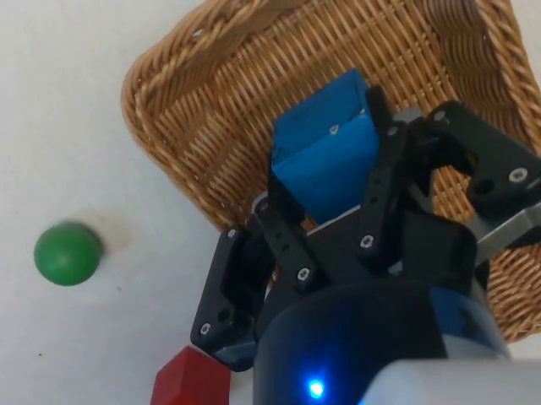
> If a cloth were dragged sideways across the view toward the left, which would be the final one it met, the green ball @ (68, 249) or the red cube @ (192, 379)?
The green ball.
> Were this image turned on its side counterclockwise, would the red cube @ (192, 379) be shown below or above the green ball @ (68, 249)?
Above.
